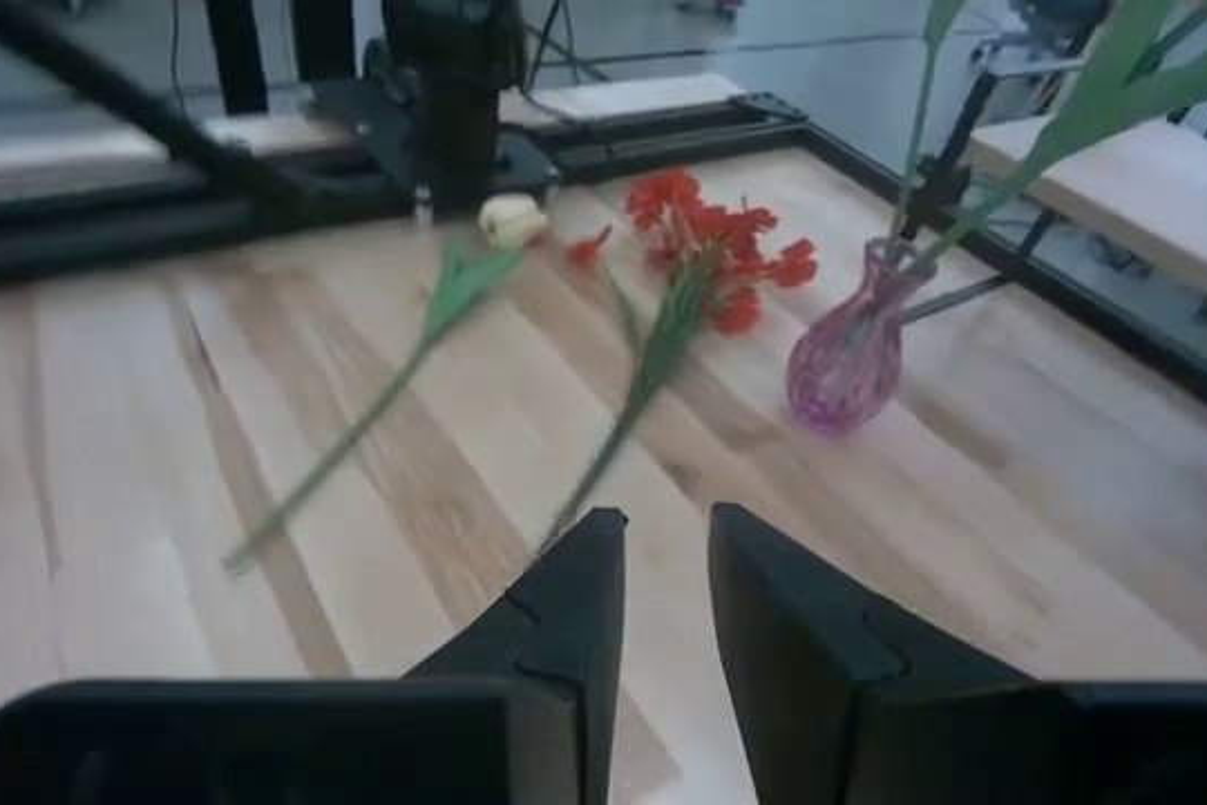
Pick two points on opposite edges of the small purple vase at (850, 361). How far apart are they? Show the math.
Physical size ≈ 10.3 cm
Edge pixels: (806, 424), (914, 271)
Size in the image = √((914 - 806)² + (424 - 271)²) = 187 px
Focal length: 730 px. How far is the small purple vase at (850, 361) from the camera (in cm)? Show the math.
Depth = focal length · physical size / size in the image = 730 · 10.3 / 187 = 40.2 cm
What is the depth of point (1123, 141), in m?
0.436
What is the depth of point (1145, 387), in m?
0.518
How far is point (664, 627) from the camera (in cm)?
31.8
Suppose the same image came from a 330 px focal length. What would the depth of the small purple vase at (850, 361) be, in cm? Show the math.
Depth = focal length · physical size / size in the image = 330 · 10.3 / 187 = 18.2 cm
